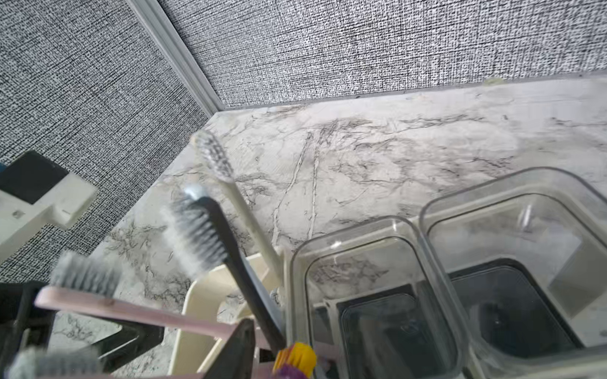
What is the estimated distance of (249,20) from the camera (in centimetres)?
47.7

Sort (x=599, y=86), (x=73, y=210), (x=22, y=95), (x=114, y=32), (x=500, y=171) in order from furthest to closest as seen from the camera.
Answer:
(x=114, y=32) → (x=22, y=95) → (x=599, y=86) → (x=500, y=171) → (x=73, y=210)

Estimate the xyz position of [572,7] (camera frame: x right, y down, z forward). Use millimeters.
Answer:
(294, -186, 270)

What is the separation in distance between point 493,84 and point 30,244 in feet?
2.579

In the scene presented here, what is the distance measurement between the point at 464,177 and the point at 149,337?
0.319 meters

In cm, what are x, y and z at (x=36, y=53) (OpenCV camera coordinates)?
(-44.7, -21.2, 42.0)

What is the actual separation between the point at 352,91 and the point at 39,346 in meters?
0.477

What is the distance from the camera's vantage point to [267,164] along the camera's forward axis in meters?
0.440

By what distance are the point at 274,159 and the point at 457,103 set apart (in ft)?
0.966

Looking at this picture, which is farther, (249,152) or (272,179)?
(249,152)

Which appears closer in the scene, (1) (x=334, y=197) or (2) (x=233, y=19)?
(1) (x=334, y=197)

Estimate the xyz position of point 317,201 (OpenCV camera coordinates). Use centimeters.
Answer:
(1.9, 1.5, 33.6)

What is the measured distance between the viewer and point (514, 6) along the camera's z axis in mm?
292

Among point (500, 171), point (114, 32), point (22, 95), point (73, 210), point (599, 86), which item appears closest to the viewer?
point (73, 210)

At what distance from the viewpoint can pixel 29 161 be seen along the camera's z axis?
170mm

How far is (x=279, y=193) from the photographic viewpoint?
0.377m

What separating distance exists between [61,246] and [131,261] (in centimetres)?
18.3

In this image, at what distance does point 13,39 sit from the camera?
0.400 meters

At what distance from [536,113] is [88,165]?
0.719 m

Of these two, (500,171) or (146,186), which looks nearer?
(500,171)

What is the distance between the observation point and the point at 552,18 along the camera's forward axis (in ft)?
0.926

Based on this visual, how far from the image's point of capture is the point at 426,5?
0.333m

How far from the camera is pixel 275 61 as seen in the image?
510 mm
